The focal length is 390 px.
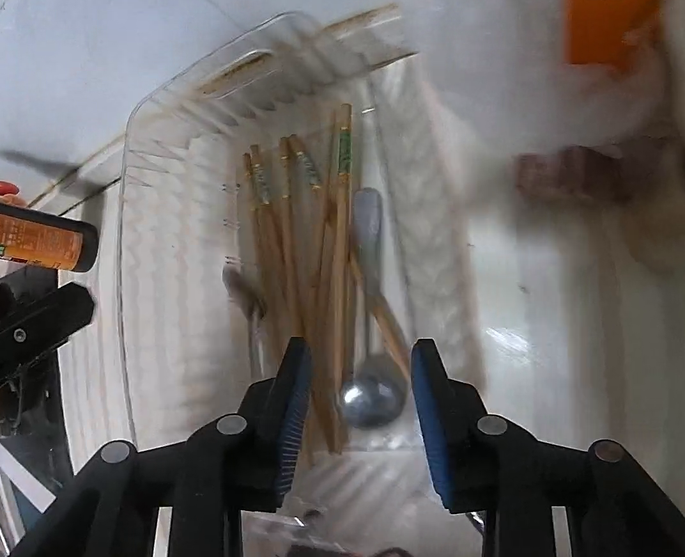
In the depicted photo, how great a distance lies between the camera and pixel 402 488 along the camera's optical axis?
234mm

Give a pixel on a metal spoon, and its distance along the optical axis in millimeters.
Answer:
[372,393], 250 millimeters

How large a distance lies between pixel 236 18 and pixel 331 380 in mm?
255

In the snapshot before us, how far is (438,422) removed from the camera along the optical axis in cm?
8.4

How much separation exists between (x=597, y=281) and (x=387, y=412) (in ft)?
0.497

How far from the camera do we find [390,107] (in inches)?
10.18

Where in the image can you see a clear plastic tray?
(158, 172)

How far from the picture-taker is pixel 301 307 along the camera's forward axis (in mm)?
277

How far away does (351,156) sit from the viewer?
0.883 feet

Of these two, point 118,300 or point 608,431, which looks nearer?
point 608,431

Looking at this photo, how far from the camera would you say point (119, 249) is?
38.7cm

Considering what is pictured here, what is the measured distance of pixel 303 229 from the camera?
0.281 metres

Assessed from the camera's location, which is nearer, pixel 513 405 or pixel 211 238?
pixel 513 405

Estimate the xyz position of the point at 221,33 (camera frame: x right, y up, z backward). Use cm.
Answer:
(-8.8, 17.0, -23.1)

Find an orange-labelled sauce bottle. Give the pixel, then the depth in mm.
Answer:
(23,234), 326 mm

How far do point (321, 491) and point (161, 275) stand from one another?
240 mm

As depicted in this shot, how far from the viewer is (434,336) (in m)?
0.235

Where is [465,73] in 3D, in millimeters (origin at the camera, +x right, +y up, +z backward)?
(45, 76, -128)

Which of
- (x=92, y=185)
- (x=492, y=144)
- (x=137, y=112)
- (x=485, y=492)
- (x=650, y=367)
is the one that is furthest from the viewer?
(x=92, y=185)
